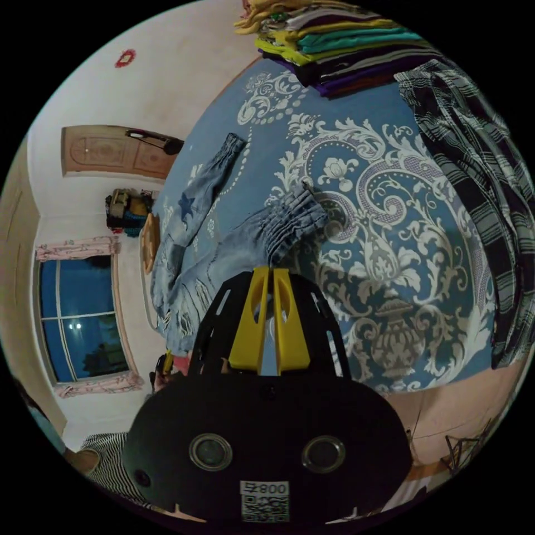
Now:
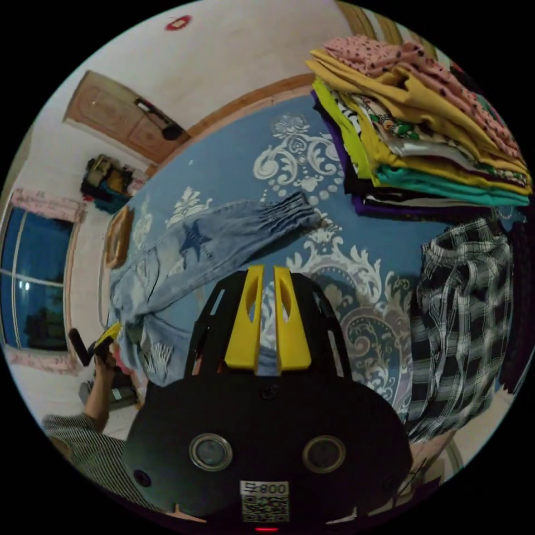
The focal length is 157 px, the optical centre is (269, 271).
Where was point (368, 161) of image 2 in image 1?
[294, 51]
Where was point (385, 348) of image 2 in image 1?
[426, 202]
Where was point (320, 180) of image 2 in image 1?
[289, 97]
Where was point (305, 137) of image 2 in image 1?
[270, 81]
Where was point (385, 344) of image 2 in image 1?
[423, 197]
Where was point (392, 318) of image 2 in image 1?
[414, 164]
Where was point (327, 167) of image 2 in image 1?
[293, 88]
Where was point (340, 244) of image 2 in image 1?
[323, 125]
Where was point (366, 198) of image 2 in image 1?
[321, 79]
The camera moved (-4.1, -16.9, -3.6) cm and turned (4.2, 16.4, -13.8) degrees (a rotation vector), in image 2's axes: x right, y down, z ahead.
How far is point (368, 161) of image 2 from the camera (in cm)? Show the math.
Same point in image 1: (294, 51)
Lens distortion: too large to triangulate
Depth ≈ 15.3 cm
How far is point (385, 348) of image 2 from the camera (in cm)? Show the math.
Same point in image 1: (426, 202)
Lens distortion: too large to triangulate
Depth ≈ 21.8 cm
